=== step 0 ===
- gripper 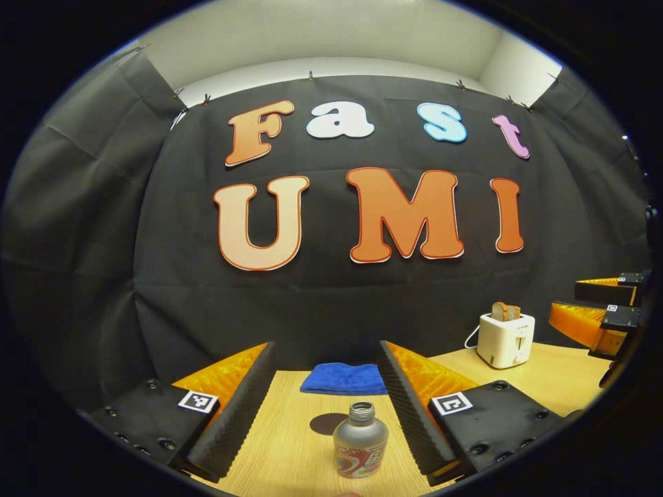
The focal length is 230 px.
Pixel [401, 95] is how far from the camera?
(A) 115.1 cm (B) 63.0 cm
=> (B) 63.0 cm
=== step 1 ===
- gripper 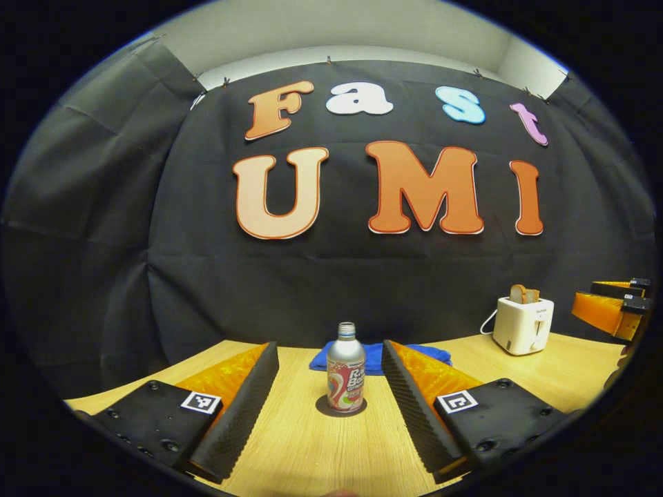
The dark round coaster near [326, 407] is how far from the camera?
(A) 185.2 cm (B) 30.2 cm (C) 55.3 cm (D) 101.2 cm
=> (B) 30.2 cm
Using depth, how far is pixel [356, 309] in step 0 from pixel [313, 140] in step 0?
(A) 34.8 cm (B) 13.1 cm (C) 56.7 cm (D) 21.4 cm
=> (C) 56.7 cm
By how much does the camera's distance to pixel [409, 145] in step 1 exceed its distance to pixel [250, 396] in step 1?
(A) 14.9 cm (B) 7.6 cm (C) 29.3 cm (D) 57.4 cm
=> (D) 57.4 cm
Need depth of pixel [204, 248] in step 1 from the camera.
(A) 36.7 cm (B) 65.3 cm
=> (B) 65.3 cm
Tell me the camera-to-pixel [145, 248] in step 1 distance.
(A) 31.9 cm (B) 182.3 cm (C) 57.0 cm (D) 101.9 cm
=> (C) 57.0 cm
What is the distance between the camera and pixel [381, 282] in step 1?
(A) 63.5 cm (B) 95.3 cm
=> (A) 63.5 cm
